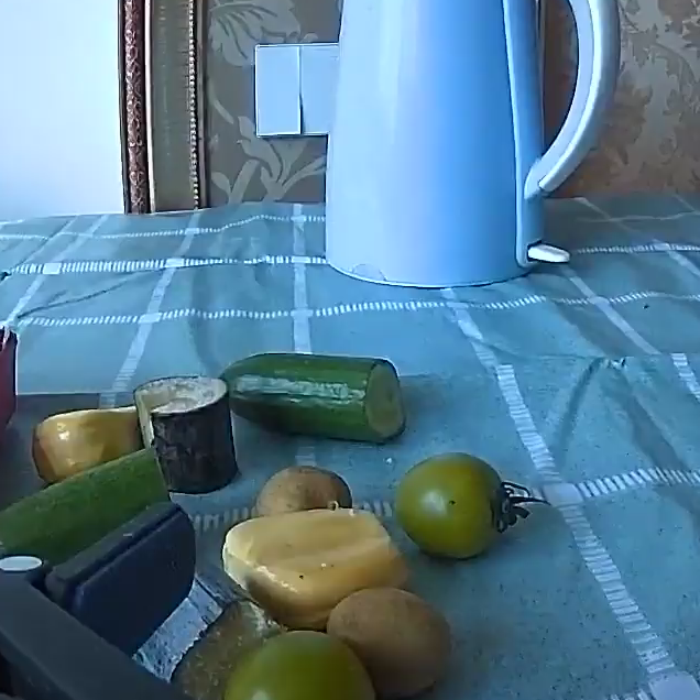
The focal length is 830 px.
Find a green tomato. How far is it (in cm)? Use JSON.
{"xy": [456, 502], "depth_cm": 24.8}
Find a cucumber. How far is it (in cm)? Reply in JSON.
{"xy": [334, 397], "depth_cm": 31.6}
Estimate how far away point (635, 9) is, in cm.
87.1
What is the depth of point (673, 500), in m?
0.29
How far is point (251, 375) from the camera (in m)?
0.33
